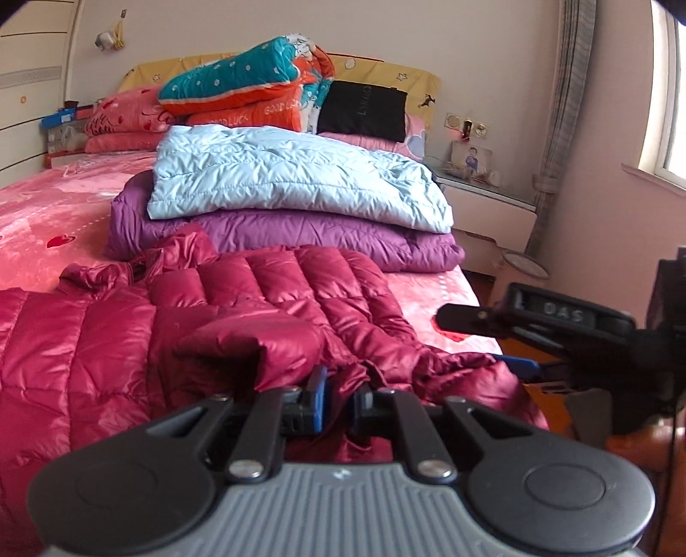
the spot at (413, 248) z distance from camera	422 mm
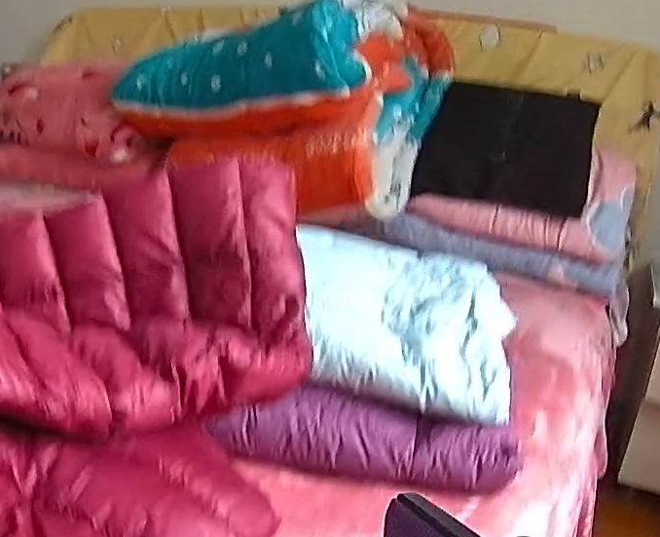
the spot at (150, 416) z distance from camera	380 mm
